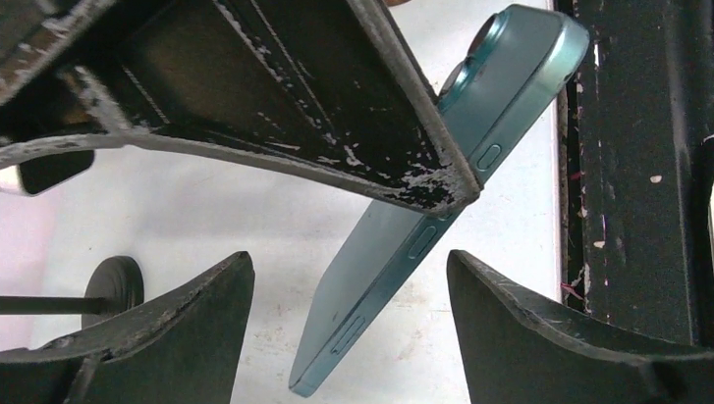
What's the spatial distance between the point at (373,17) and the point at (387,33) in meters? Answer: ~0.004 meters
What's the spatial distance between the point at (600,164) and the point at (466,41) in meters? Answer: ~0.117 meters
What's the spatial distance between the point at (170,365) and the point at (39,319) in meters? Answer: ~0.668 meters
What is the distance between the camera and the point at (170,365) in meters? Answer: ~0.084 meters
